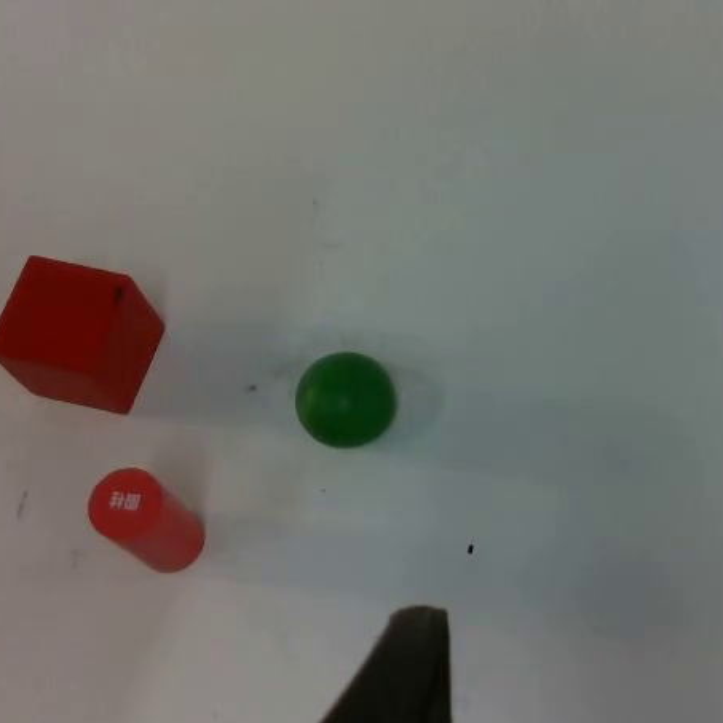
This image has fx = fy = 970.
From the red block seen at (79,331), which vertical direction in the image leads to the red cylinder? Say up or down.
down
Is the red cylinder too wide to fit between gripper fingers opened all the way to 40mm?
no
Keeping the camera still, which direction would the red cylinder have to move to be centred left-to-right in the image? Answer left or right.
right
camera fixed. does the red block seen at (79,331) move left or right to get centred horizontally?
right
